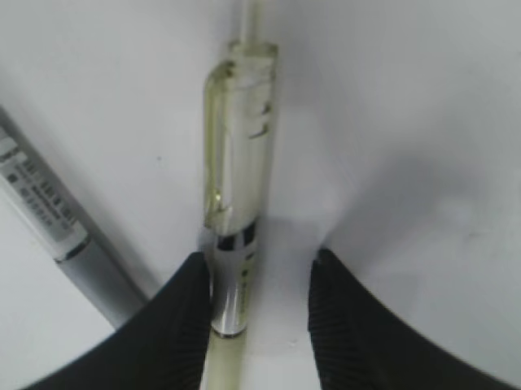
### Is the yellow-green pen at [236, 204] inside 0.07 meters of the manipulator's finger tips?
yes

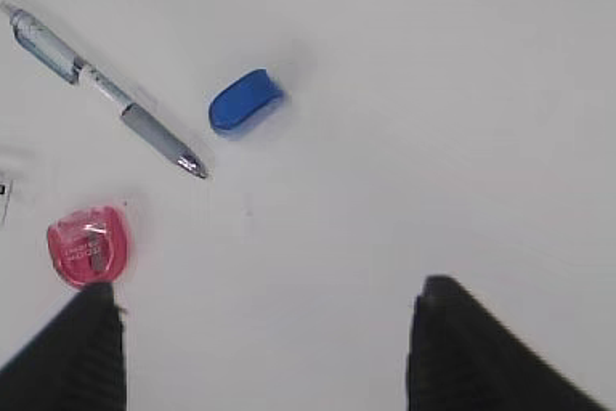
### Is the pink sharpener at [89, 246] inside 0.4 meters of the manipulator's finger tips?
yes

